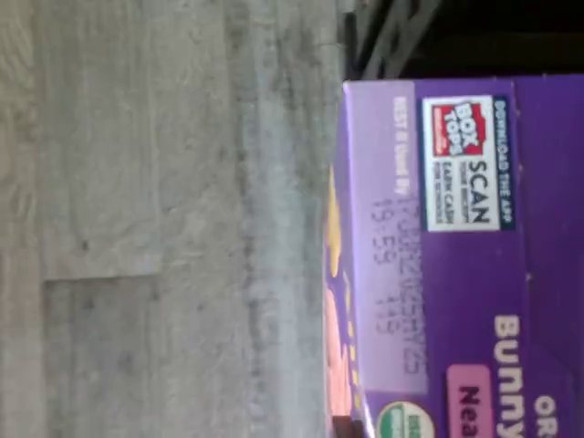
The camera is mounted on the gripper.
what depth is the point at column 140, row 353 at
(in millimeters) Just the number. 397
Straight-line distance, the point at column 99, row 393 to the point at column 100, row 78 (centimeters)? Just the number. 23
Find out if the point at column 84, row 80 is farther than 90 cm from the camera No.
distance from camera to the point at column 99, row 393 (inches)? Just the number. 16
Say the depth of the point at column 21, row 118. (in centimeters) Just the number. 41
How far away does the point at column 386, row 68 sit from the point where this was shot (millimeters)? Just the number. 272
